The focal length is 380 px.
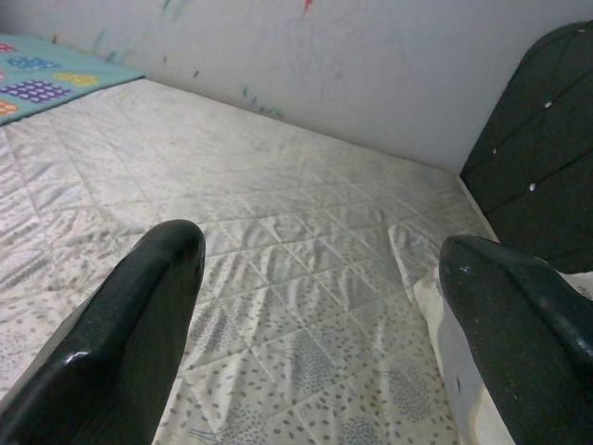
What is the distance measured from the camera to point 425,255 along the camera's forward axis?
34.80 inches

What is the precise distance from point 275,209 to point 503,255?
797mm

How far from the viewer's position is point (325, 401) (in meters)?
0.50

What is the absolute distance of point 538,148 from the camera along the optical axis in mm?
979

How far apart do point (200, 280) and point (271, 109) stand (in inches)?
53.75

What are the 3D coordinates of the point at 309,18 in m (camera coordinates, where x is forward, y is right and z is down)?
(1.241, 0.023, -0.670)

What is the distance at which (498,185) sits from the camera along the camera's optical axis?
3.642 feet

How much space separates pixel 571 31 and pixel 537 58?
9.4 centimetres

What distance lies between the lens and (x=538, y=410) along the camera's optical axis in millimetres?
66

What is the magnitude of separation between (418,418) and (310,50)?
115.3cm

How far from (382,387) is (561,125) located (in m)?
0.80

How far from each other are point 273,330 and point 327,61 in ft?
3.35

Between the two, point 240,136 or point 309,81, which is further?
point 309,81

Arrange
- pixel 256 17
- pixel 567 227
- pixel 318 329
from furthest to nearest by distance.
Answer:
pixel 256 17, pixel 567 227, pixel 318 329

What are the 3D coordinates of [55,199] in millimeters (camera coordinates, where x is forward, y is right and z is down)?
(694, -457, -39)

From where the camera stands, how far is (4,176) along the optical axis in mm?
714

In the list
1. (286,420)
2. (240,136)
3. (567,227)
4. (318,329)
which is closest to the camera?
(286,420)

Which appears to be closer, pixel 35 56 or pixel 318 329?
pixel 318 329

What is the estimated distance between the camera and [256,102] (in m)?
1.39

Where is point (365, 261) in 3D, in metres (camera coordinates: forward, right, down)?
(0.798, 0.135, 0.086)

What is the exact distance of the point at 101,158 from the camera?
2.814 ft

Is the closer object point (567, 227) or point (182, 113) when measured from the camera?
point (567, 227)

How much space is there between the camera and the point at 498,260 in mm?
80
